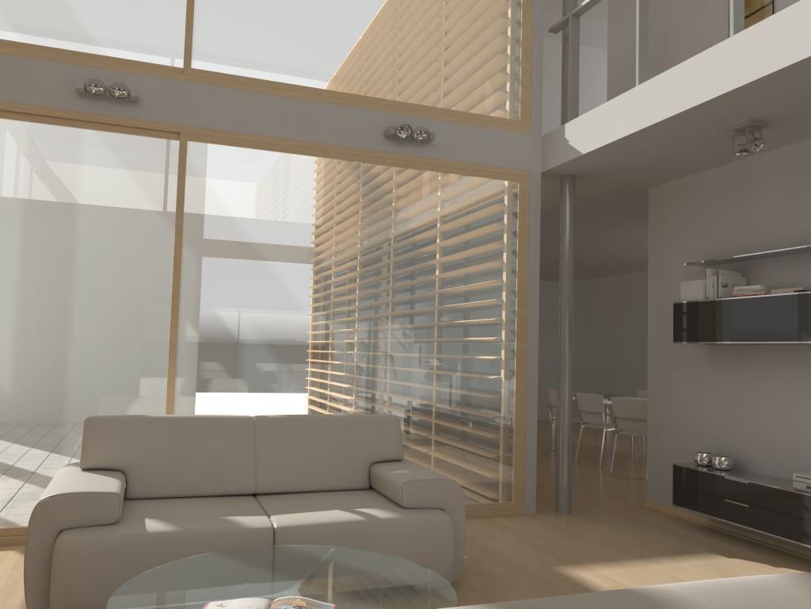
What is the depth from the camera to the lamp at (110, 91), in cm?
446.9
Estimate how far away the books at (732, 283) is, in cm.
497.9
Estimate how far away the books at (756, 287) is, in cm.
473.3
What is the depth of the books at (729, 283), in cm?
500.4
